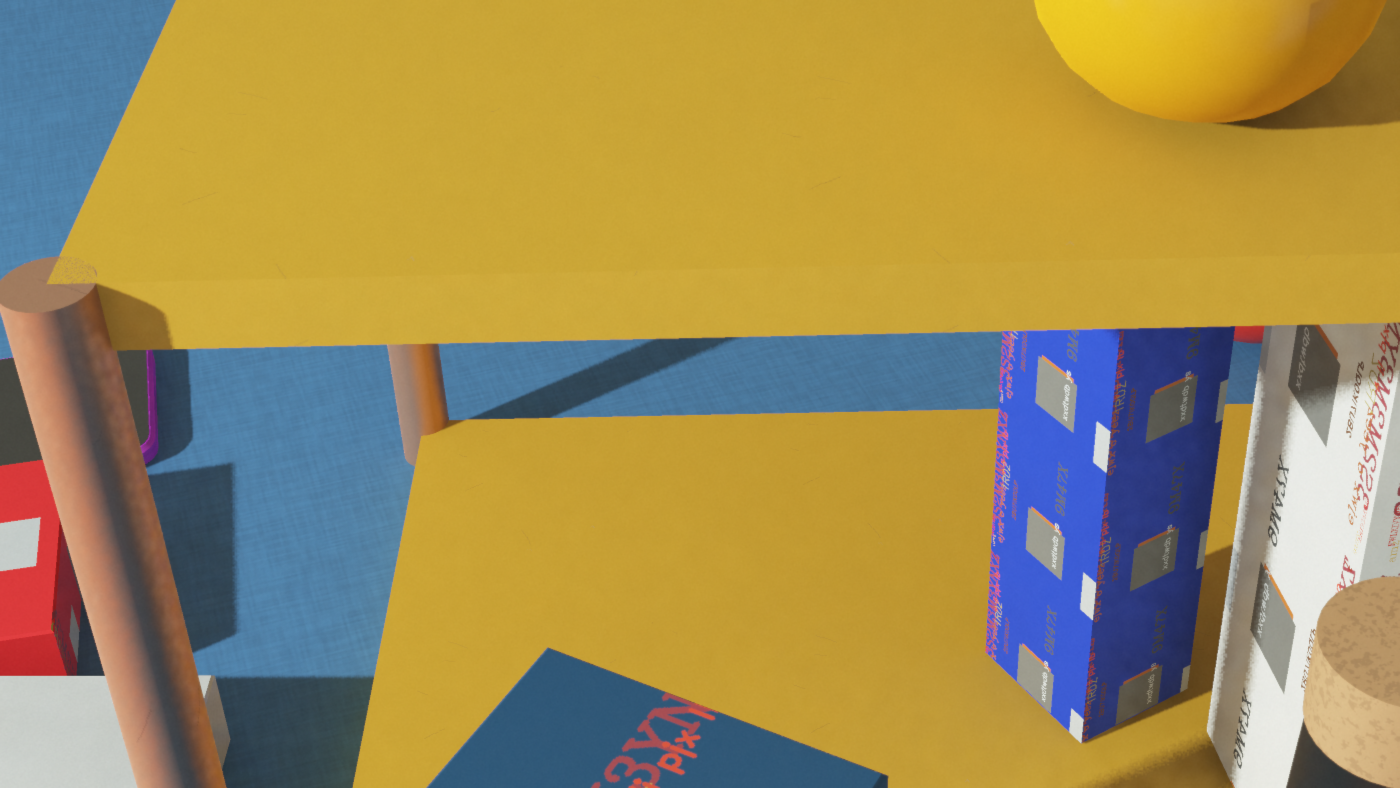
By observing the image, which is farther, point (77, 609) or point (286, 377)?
point (286, 377)

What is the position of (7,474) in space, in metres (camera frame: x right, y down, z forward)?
(-0.224, 0.026, 0.705)

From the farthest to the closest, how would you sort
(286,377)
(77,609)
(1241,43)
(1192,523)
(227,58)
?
(286,377), (77,609), (1192,523), (227,58), (1241,43)

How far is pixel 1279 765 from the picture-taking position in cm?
55.8

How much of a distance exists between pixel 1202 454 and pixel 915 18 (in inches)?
7.50

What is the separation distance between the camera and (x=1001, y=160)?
38.6cm

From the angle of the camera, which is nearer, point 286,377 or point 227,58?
point 227,58

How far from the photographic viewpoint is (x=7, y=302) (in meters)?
0.363

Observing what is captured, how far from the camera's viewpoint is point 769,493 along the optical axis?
0.707m

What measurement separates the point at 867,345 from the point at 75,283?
1.502ft

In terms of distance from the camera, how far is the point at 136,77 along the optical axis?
0.978 metres

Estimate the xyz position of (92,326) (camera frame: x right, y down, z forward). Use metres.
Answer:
(-0.103, -0.011, 0.367)

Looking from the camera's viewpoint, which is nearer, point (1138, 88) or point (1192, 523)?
point (1138, 88)

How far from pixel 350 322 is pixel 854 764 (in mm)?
113

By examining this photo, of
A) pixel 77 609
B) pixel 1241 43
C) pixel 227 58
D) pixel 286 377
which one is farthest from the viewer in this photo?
pixel 286 377

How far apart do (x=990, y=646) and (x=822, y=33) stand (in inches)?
10.43

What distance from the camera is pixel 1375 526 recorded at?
1.579 ft

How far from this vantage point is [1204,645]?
64.3 cm

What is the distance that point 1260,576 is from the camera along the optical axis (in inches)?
21.84

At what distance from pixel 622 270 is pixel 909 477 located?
36.0 cm

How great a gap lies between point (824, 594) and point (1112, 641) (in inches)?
4.11

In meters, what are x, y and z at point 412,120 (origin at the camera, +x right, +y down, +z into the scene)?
(-0.054, -0.051, 0.406)

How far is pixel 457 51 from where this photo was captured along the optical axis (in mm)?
426
